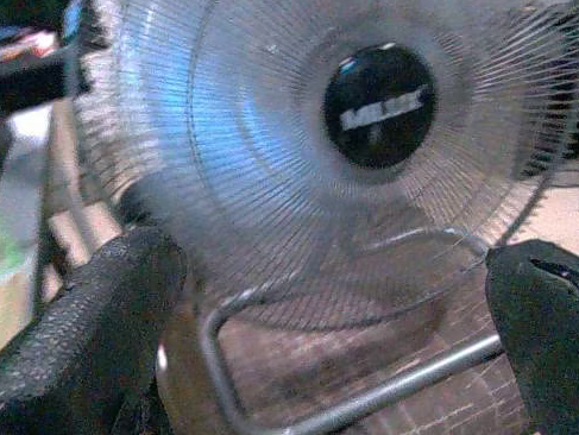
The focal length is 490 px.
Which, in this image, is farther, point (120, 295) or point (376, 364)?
point (376, 364)

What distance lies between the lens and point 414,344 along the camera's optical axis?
1.683ft

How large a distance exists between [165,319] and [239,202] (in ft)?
0.800

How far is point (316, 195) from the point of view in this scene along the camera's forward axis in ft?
1.122

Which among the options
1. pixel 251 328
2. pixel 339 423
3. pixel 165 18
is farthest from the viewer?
pixel 251 328

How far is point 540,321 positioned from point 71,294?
7.4cm

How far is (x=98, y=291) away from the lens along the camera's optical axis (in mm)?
71

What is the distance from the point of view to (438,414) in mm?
463

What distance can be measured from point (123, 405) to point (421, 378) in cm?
44.5

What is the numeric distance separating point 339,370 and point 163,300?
0.440m

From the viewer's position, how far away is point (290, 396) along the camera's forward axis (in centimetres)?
48.1

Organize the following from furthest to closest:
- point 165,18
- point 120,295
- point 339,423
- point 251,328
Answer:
point 251,328, point 339,423, point 165,18, point 120,295

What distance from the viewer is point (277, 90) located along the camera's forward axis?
30.4 centimetres

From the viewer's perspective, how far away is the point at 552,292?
0.077 metres

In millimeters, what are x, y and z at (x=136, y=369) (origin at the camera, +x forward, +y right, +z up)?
(77, -24, -24)

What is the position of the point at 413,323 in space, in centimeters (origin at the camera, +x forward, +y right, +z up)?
(53.5, 13.6, -11.8)

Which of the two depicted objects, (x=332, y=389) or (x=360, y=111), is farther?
(x=332, y=389)

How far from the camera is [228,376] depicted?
1.660 feet

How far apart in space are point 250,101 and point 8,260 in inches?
6.49

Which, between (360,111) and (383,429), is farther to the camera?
(383,429)

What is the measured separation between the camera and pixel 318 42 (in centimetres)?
29.7

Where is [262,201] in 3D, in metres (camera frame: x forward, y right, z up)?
(0.336, -0.019, 0.011)

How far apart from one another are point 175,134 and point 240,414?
28.5 cm
